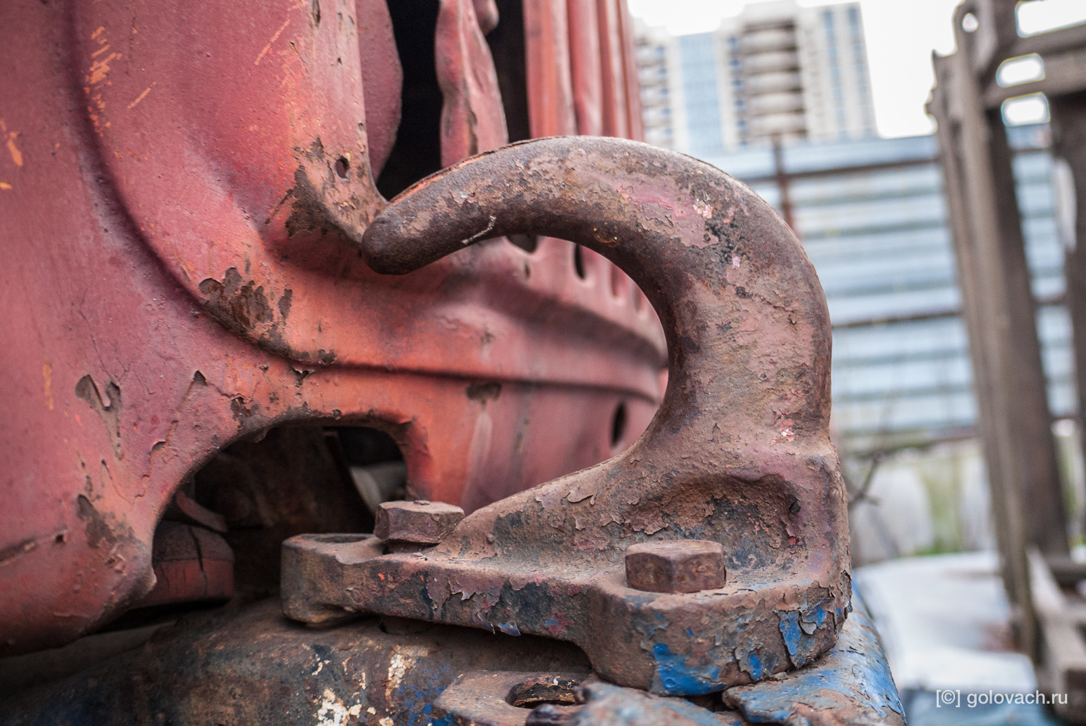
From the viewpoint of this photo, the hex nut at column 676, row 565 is 25.1 cm away.
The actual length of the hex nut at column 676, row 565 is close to 2.6 cm.
